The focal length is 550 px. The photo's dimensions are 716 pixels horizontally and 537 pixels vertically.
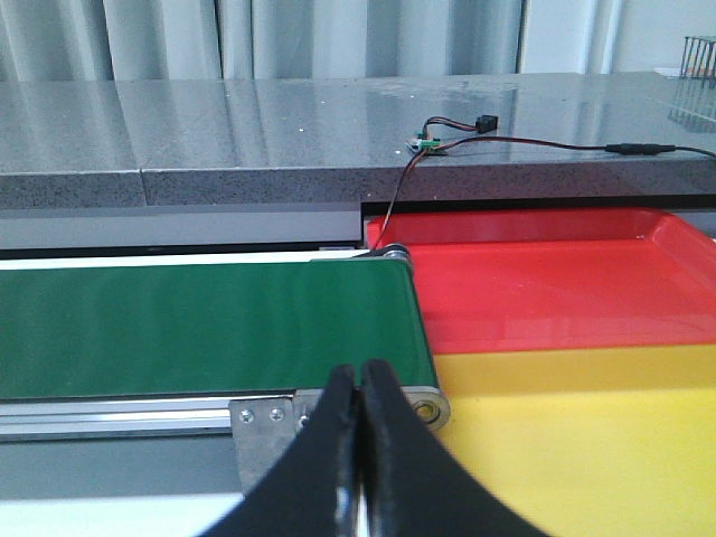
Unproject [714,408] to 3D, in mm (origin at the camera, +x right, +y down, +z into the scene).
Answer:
(235, 100, 363)

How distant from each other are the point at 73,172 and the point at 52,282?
19.2 centimetres

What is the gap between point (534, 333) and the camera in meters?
0.447

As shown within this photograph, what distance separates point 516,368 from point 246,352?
0.604 ft

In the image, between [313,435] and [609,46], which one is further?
[609,46]

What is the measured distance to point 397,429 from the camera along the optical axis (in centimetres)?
8.5

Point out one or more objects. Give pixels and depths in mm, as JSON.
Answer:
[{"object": "bare red tray", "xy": [537, 281], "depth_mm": 523}]

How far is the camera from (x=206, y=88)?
3.172 ft

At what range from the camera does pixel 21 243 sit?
59.9 centimetres

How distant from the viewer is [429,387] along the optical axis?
0.944 feet

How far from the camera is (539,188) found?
22.18 inches

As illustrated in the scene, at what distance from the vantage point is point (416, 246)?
594 mm

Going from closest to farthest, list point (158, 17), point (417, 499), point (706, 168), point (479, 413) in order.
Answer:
point (417, 499) < point (479, 413) < point (706, 168) < point (158, 17)

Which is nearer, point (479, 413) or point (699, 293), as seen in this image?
point (479, 413)

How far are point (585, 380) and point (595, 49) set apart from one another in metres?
0.881

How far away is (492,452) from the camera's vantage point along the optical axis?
1.096 ft

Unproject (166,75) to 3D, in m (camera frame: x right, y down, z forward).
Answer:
(-0.366, -0.350, 1.078)

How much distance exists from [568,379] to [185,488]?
25.6cm
